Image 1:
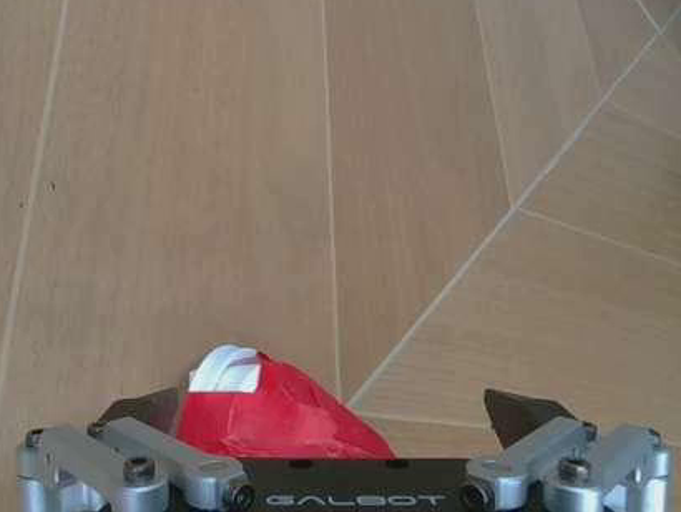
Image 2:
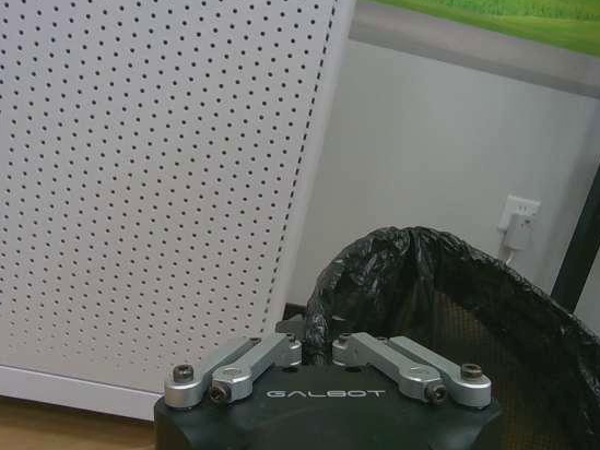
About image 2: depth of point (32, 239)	20 inches
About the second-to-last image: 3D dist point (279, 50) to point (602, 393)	11 inches
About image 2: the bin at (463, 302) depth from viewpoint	12 inches
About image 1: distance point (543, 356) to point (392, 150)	6 inches
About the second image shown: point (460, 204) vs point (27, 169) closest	Point (27, 169)
